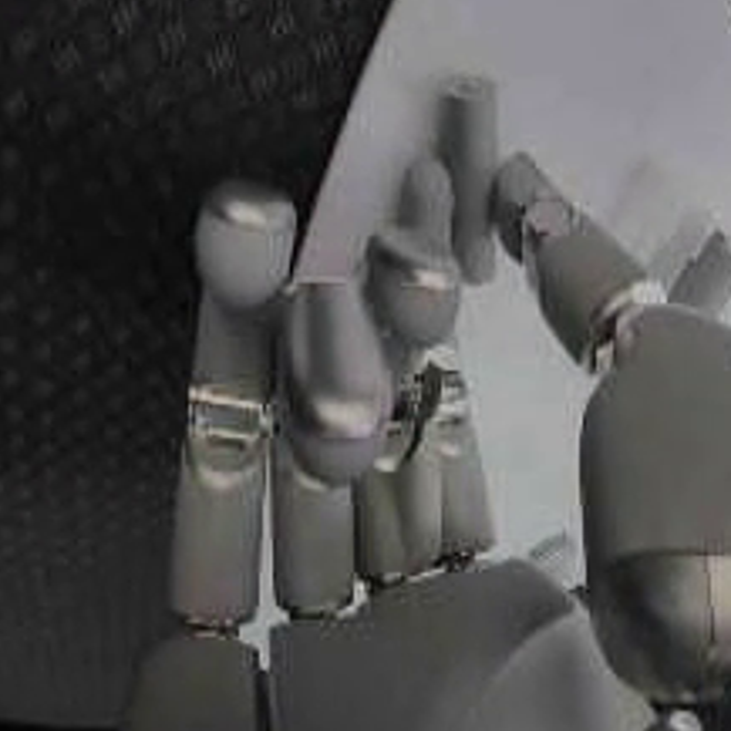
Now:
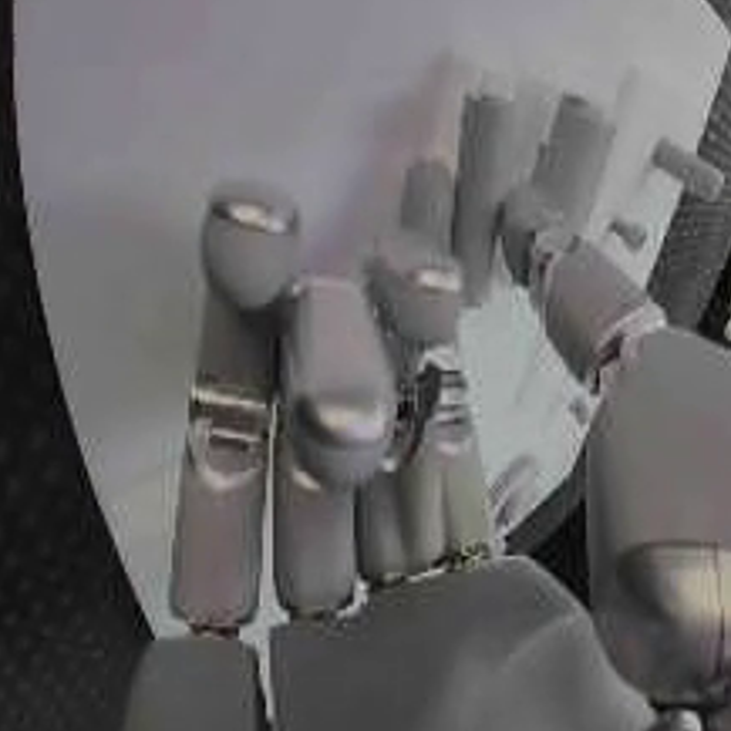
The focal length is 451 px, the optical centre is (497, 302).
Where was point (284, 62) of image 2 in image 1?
[555, 102]
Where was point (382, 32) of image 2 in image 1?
[616, 116]
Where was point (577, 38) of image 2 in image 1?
[727, 184]
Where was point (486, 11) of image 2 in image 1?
[679, 136]
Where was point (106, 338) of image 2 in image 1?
[351, 227]
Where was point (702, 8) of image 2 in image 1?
out of view
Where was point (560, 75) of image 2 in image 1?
[709, 208]
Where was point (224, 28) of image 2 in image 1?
[531, 56]
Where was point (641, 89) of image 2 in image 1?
out of view
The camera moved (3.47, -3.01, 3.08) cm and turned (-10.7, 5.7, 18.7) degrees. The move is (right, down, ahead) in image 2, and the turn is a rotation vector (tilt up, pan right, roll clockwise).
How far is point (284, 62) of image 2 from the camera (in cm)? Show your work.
Same point in image 1: (555, 102)
Lens distortion: too large to triangulate
Estimated depth ≈ 9.4 cm
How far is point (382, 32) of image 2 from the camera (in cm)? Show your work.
Same point in image 1: (616, 116)
Lens distortion: too large to triangulate
Estimated depth ≈ 11.0 cm
